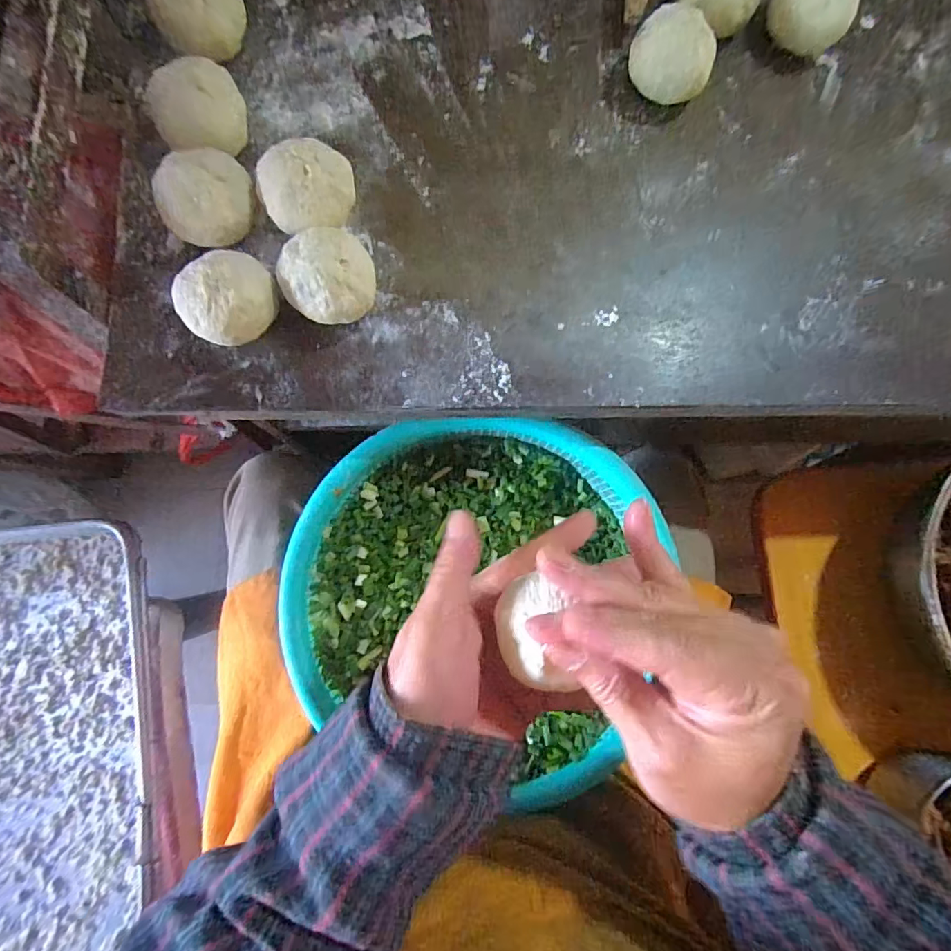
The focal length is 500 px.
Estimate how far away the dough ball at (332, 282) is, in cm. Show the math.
Opposite edges: (275, 276), (376, 276)
Actual size: about 6.3 cm
Apparent size = 376 - 275 = 101 px
Depth = focal length * actual size / apparent size = 500 * 6.3 / 101 = 31.2 cm
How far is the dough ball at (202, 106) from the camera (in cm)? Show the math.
Opposite edges: (145, 107), (247, 107)
Actual size: about 6.5 cm
Apparent size = 247 - 145 = 102 px
Depth = focal length * actual size / apparent size = 500 * 6.5 / 102 = 31.9 cm
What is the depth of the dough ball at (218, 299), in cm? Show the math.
Opposite edges: (170, 298), (277, 298)
Actual size: about 6.6 cm
Apparent size = 277 - 170 = 107 px
Depth = focal length * actual size / apparent size = 500 * 6.6 / 107 = 30.8 cm
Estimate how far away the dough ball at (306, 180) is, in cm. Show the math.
Opposite edges: (256, 185), (355, 185)
Actual size: about 6.3 cm
Apparent size = 355 - 256 = 99 px
Depth = focal length * actual size / apparent size = 500 * 6.3 / 99 = 31.8 cm
